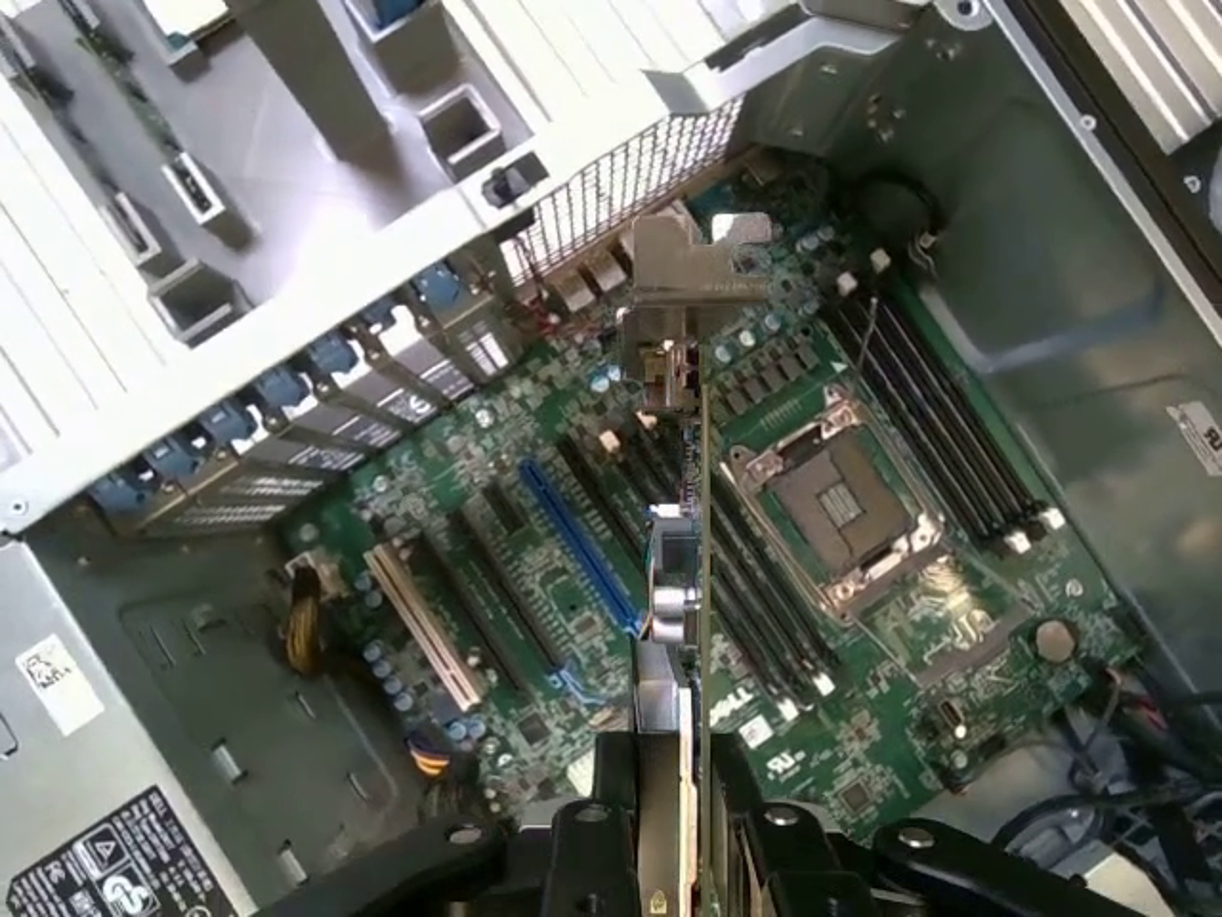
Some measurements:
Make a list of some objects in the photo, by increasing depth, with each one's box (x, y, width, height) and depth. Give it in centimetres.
1. open metal computer case: [0, 0, 1222, 909]; 23.1 cm
2. green computer motherboard: [284, 170, 854, 667]; 35.5 cm

